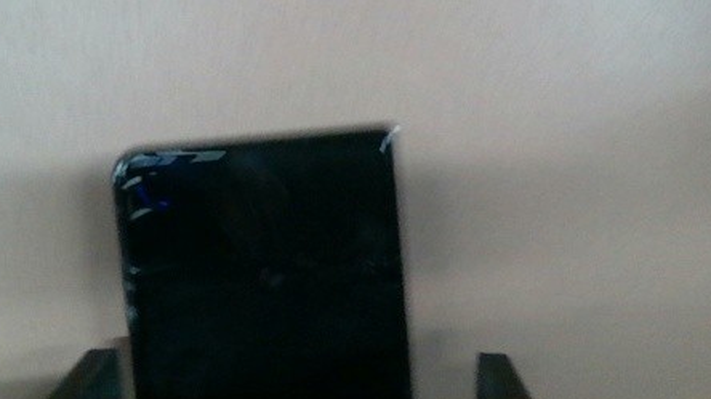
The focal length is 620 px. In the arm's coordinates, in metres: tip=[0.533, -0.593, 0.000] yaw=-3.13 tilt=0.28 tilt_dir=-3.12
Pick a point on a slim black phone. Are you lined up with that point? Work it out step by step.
Slim black phone: at (263, 270)
Going straight down, the gripper lands at: (299, 368)
Error right in the picture: about -0.012 m
Error up in the picture: about 0.035 m
Picture right, in the arm's axes = (cos(yaw), sin(yaw)) = (cos(-3.13), sin(-3.13)) = (-1.000, -0.012)
Picture up, in the arm's axes = (-sin(yaw), cos(yaw)) = (0.012, -1.000)
Move = error right * picture right + error up * picture up = -0.012 * (-1.000, -0.012) + 0.035 * (0.012, -1.000) = (0.012, -0.035) m
Target = tip + move = (0.533, -0.593) + (0.012, -0.035) = (0.545, -0.628) m
Distance to move = sqrt(0.012^2 + (-0.035)^2) = 0.037 m
Lined up (within 0.02 m)? 0.037 >= 0.02, so no
